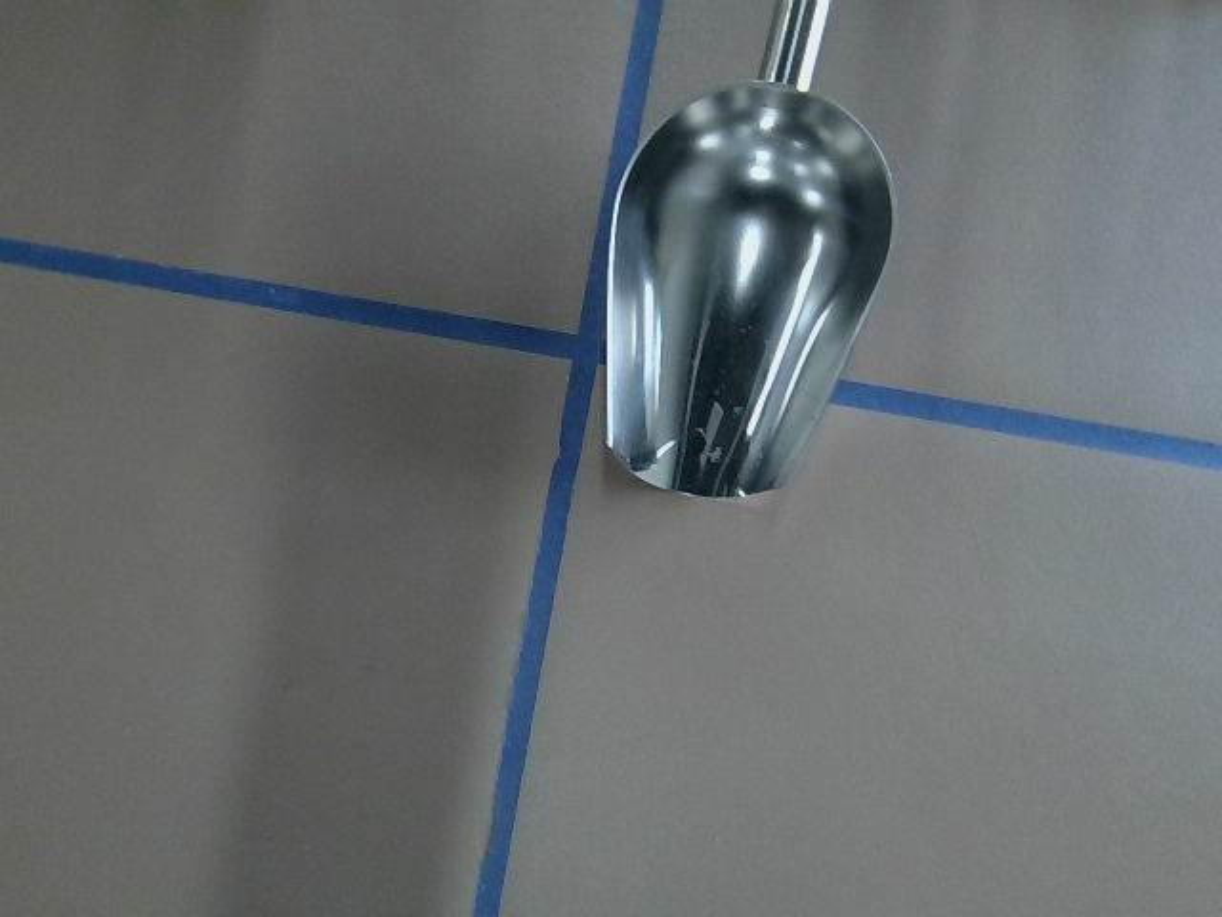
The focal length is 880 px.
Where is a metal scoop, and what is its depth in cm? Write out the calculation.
Position in the image: (753, 209)
Edges: (736, 495), (760, 76)
Span in pixels = √((760 - 736)² + (495 - 76)²) = 420 px
Actual span ≈ 14.5 cm
Distance = focal length × actual span / span in pixels = 880 × 14.5 / 420 = 30.4 cm
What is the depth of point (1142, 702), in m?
0.344
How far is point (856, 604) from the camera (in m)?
0.345
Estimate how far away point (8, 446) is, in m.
0.349
